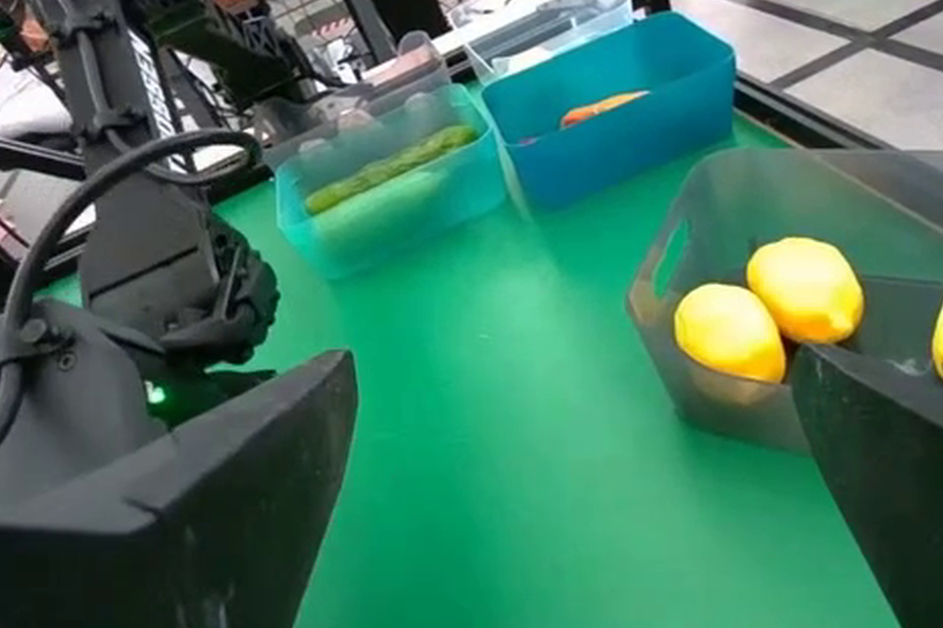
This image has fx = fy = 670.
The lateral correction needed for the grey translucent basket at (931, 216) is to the right.
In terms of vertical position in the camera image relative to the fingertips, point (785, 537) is further down.
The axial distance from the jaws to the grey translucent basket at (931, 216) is 24.5 centimetres.
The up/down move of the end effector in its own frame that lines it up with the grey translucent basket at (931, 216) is 3.9 centimetres down.
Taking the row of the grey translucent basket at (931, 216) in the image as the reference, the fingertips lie below it.
